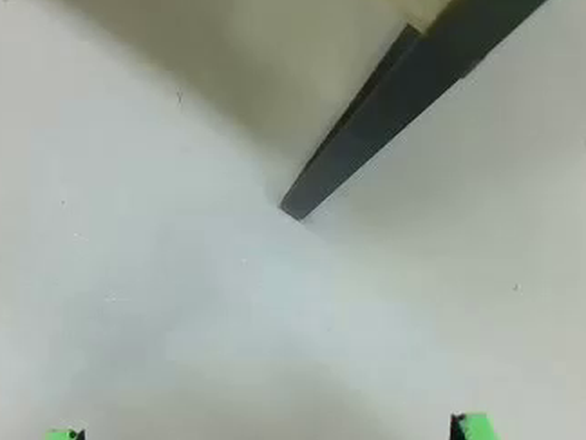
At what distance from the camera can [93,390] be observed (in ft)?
0.779

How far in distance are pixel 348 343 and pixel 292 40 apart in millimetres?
132

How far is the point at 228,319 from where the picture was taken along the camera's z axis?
0.253m

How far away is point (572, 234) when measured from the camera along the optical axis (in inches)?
11.50

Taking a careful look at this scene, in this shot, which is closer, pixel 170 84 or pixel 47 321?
pixel 47 321

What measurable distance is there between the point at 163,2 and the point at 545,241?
0.203 meters

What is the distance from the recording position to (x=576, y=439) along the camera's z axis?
275 mm

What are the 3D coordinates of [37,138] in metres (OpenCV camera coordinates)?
(-0.104, -0.034, 0.250)

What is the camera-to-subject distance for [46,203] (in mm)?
246

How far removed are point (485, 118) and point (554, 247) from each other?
68 mm

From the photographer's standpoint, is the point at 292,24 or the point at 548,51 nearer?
the point at 292,24

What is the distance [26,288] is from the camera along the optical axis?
239 millimetres

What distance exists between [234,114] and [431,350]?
0.129 meters

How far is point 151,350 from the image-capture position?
245 mm

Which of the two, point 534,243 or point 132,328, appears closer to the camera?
point 132,328

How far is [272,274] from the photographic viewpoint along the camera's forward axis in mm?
260

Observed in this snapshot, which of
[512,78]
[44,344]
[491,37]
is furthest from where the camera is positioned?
[512,78]

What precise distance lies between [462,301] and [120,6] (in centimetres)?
19.6

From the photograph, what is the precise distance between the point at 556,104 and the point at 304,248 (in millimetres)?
150

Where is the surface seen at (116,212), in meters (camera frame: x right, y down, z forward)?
(-0.070, -0.003, 0.252)

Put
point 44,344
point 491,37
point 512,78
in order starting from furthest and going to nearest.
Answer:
point 512,78 > point 44,344 > point 491,37

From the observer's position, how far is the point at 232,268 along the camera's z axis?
25.7 cm

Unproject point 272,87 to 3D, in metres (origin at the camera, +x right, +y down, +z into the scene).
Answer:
(-0.008, -0.056, 0.274)
